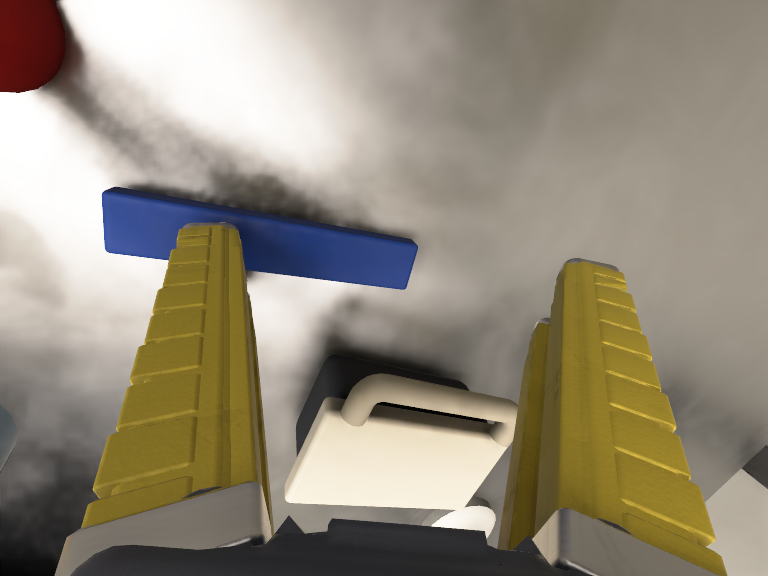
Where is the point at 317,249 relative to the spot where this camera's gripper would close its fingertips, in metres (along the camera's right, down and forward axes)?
(-0.036, -0.016, 0.011)

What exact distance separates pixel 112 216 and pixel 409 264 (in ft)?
0.41

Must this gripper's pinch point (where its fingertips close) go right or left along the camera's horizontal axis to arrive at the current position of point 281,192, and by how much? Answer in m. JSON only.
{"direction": "left", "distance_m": 0.051}

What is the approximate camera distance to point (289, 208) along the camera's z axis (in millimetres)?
159

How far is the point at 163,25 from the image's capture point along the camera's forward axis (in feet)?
0.40

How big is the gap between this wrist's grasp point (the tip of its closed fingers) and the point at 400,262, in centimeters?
2.7

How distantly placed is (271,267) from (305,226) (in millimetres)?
24

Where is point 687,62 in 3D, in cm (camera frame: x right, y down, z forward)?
(15.2, -11.3, 17.5)

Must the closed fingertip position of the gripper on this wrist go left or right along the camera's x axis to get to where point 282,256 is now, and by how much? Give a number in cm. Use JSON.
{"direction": "left", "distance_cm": 5.1}

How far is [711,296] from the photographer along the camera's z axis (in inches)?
10.27

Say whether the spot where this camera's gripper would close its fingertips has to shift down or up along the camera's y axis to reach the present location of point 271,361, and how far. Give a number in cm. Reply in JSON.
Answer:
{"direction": "down", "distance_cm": 4.2}

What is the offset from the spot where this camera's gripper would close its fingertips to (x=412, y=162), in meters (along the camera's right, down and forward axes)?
(0.008, -0.058, 0.017)

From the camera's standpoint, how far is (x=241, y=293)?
98mm

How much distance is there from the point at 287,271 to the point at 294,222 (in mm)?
23

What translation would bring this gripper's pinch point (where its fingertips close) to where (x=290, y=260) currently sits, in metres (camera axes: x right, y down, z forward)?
(-0.048, -0.011, 0.010)

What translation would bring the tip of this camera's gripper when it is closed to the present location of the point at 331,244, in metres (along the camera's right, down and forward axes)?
(-0.029, -0.019, 0.012)

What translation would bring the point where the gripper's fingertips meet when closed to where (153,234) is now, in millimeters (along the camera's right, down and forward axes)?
(-97, -20, -8)

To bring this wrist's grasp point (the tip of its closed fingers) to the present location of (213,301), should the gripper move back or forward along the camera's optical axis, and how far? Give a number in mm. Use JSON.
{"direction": "back", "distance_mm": 54}

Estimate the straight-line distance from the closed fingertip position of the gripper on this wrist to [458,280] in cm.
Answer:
6.4

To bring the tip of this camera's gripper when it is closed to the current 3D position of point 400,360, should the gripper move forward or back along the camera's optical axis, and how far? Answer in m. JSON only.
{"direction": "forward", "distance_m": 0.068}
